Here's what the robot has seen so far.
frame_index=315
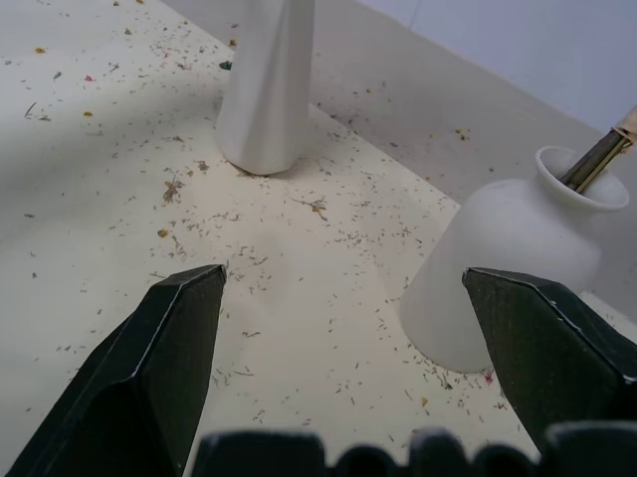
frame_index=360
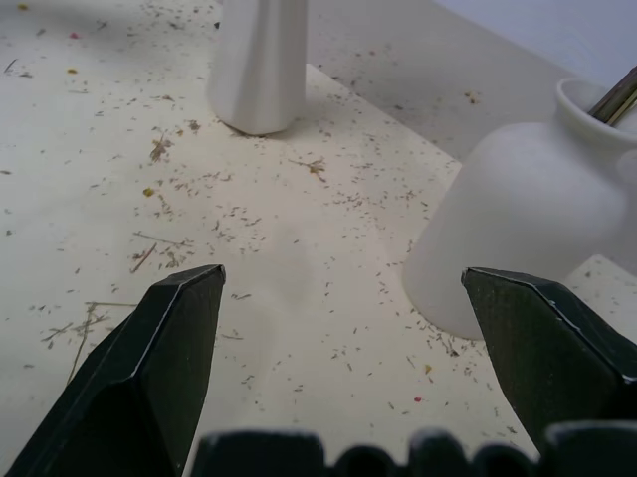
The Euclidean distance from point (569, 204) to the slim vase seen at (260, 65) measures 8 in.
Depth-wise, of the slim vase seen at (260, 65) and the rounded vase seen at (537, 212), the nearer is the rounded vase.
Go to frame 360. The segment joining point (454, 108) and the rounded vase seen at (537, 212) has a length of 12 in.
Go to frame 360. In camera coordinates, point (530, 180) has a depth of 7 in.
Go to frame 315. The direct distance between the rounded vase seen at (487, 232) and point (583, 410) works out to 6 in.
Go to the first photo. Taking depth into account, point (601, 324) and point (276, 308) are 8 in apart.
